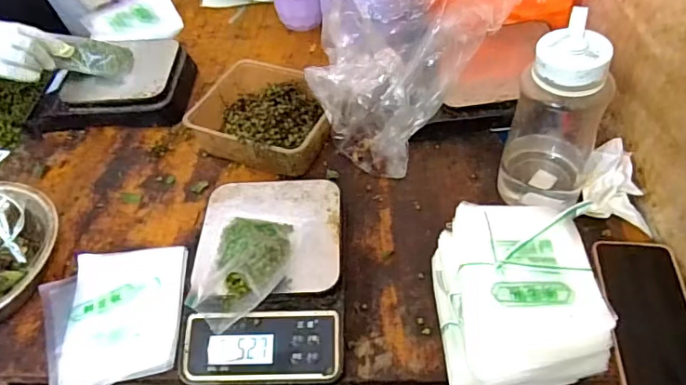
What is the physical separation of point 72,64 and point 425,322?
0.583 metres

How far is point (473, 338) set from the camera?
0.441 m

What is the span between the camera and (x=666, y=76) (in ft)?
1.737

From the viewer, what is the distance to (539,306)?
43.9 centimetres

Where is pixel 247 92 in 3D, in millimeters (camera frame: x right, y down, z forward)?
(-134, -141, 735)

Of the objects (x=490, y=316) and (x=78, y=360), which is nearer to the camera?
(x=490, y=316)

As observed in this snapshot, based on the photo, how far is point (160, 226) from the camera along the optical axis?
624 millimetres

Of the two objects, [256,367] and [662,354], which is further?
[662,354]

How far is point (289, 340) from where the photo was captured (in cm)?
49.5

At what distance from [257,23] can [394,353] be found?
0.633 meters

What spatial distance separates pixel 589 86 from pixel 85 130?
65.5cm

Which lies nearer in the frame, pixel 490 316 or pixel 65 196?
pixel 490 316

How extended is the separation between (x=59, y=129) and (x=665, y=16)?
777 millimetres

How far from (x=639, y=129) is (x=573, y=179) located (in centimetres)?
9.9

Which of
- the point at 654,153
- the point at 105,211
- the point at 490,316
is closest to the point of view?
the point at 490,316

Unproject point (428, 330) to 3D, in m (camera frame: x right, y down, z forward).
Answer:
(0.083, 0.134, 0.515)

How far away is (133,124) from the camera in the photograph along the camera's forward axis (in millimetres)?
745

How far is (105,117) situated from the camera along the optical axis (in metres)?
0.756

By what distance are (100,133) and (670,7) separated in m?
0.716

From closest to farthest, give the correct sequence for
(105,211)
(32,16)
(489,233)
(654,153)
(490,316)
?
(490,316) < (489,233) < (654,153) < (105,211) < (32,16)

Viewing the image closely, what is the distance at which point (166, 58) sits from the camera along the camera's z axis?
30.02 inches

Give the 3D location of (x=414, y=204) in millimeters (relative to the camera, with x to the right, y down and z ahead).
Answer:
(85, 13, 623)

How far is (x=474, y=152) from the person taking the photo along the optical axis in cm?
67.0
